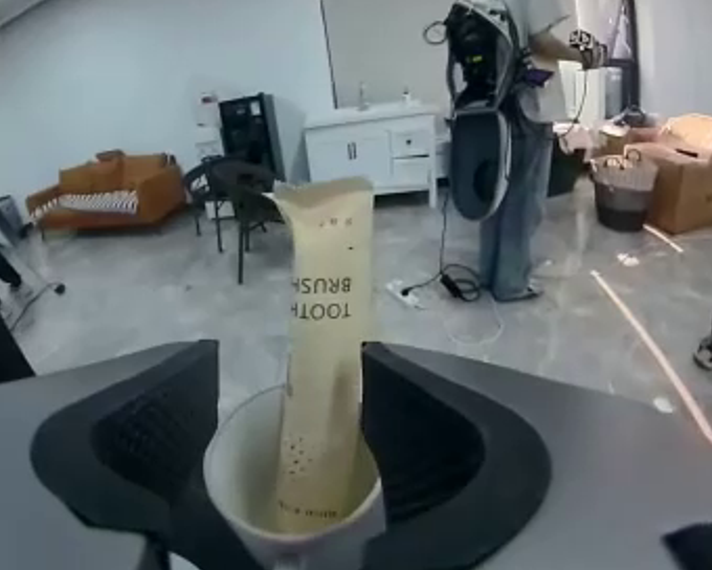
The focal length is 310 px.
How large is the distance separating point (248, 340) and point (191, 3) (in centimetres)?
283.0

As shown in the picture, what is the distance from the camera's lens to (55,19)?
1.54m

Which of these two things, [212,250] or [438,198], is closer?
[212,250]

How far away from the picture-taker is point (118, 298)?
5.522ft

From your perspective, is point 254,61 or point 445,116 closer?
point 254,61

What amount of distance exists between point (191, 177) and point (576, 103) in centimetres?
353.4

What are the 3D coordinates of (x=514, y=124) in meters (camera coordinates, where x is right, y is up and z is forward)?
(0.643, 0.577, 1.097)

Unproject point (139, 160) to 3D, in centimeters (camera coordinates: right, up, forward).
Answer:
(-210.3, 111.5, 244.8)

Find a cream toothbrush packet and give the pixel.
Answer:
(321,332)

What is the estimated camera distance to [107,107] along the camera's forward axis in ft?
7.20

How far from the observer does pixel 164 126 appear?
238.7 centimetres

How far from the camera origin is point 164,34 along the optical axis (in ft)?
6.20

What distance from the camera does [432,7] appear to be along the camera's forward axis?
205.7 centimetres

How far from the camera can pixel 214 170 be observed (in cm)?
153.6

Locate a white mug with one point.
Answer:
[294,524]

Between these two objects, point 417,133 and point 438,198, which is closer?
point 417,133

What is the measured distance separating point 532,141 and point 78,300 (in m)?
2.64

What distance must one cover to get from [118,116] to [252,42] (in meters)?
1.60

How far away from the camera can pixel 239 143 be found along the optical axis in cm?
220.3
